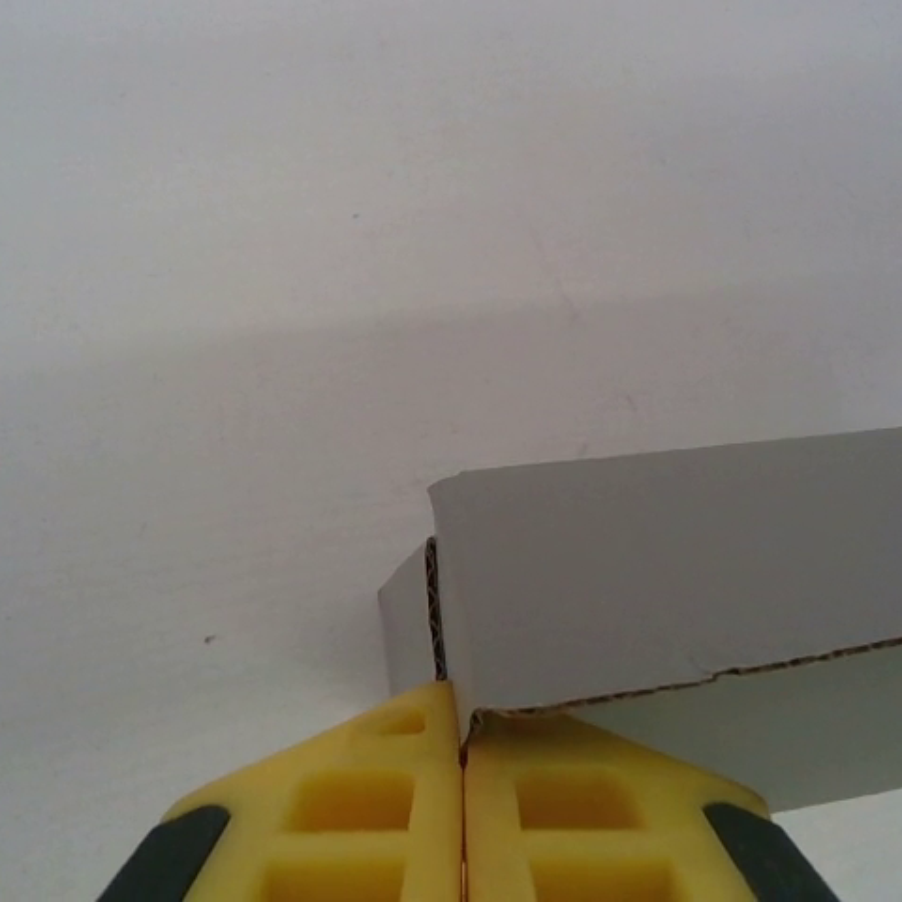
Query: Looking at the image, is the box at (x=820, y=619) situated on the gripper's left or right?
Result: For the box at (x=820, y=619), it's right.
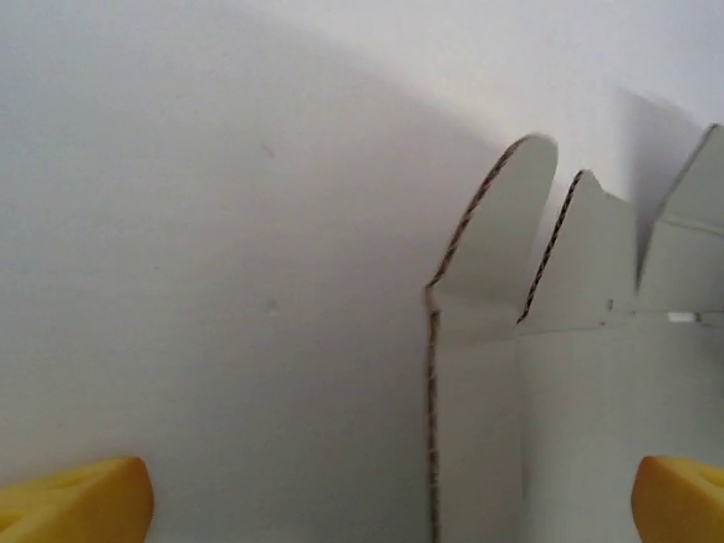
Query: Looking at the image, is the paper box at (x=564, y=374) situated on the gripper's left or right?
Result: For the paper box at (x=564, y=374), it's right.
